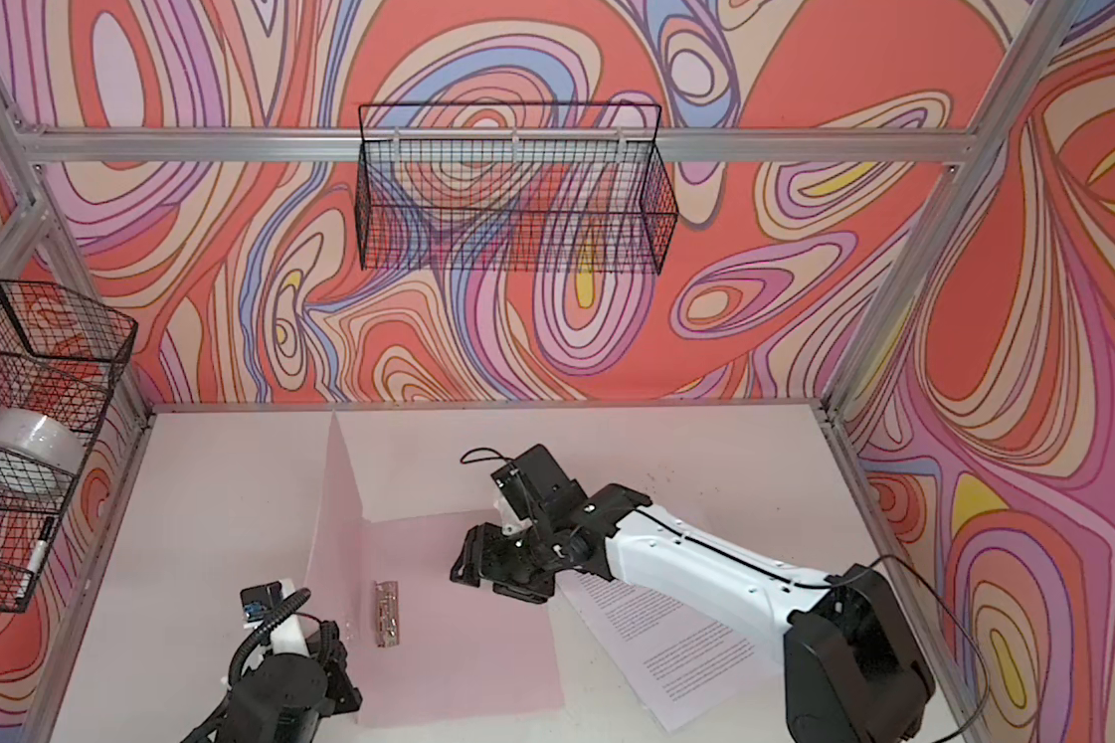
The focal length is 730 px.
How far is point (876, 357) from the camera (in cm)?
118.0
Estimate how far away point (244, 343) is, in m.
1.18
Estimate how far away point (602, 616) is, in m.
0.98
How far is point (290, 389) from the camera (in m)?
1.24
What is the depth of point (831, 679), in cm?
48.0
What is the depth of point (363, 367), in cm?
122.3
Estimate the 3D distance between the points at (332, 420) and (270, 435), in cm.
42.0
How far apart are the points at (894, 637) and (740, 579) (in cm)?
10.6
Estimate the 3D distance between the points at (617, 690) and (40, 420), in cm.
73.5
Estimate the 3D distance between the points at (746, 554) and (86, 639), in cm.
82.6
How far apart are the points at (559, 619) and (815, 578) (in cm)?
48.1
